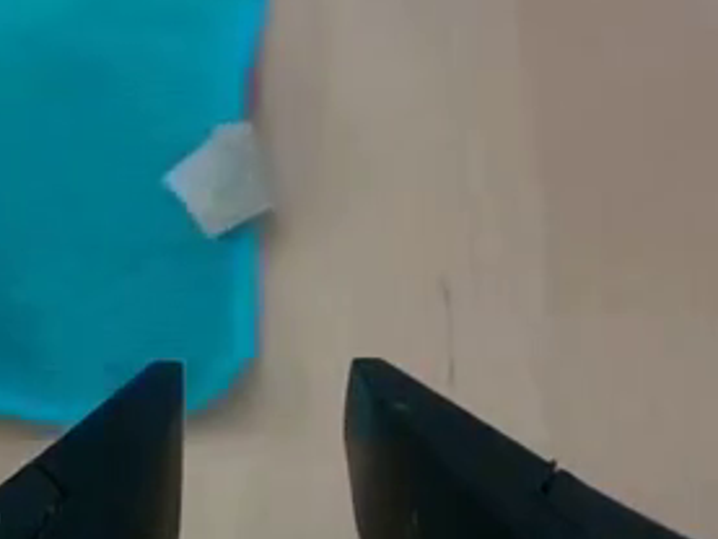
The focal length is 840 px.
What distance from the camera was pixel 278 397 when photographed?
0.169 m

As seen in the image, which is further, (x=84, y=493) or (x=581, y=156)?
(x=581, y=156)

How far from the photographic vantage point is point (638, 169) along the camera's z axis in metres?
0.186

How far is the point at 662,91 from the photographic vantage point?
0.194 metres

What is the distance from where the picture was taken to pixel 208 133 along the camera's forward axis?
19.3 centimetres

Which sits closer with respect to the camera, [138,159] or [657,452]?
[657,452]

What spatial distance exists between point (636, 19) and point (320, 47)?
72mm

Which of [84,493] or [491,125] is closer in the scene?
[84,493]

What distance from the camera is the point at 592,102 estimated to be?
0.195m

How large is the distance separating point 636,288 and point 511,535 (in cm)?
11.6

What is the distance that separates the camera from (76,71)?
207 mm

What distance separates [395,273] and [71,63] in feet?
0.333

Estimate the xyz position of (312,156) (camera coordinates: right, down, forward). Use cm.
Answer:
(-1.2, -2.6, 19.5)

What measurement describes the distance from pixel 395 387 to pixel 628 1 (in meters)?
0.146

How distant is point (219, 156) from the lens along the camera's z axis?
18.6cm

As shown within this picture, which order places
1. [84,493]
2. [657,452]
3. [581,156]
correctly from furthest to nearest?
[581,156], [657,452], [84,493]

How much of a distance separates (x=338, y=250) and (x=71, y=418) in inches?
2.63

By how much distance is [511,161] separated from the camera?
190 millimetres

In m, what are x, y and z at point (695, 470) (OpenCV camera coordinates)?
(0.056, 0.034, 0.158)

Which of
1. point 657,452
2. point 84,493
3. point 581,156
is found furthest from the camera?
point 581,156

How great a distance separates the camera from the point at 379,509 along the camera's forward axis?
0.314 ft

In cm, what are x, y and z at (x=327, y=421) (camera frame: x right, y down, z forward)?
(-0.7, 2.9, 16.6)
